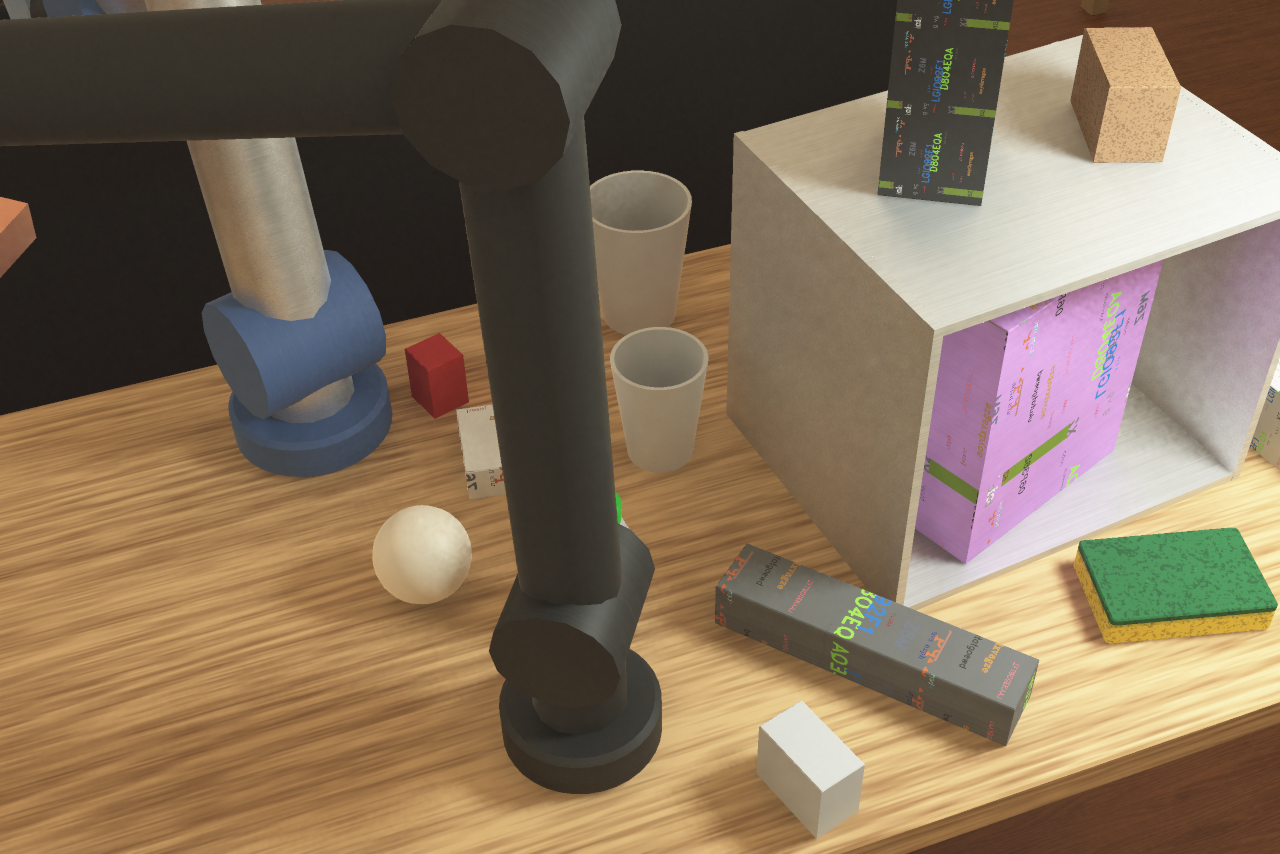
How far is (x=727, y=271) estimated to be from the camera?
1.33 m

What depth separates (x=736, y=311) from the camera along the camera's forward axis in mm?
1114

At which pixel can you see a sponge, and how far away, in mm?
(1174,585), 1024 mm

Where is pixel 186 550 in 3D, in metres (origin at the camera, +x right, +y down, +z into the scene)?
(-0.322, 0.088, 1.097)

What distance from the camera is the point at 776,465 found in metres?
1.14

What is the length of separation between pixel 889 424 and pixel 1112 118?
0.785 ft

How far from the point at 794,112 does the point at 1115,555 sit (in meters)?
0.77

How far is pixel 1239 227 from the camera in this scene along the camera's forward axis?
941 mm

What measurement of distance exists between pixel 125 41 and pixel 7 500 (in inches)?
22.04

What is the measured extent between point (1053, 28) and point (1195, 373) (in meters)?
2.44

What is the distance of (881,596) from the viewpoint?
104.2 cm

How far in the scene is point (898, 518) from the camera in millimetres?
983

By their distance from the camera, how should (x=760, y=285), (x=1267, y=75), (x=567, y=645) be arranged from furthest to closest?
(x=1267, y=75)
(x=760, y=285)
(x=567, y=645)

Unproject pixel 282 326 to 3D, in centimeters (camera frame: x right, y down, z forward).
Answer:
(-25.0, -7.0, 108.0)

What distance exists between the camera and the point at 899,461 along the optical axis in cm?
95.7

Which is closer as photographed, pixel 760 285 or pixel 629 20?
pixel 760 285

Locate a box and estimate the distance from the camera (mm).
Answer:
(876, 643), 975 mm

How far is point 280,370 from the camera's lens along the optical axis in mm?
1081

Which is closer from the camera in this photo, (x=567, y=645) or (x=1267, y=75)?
(x=567, y=645)
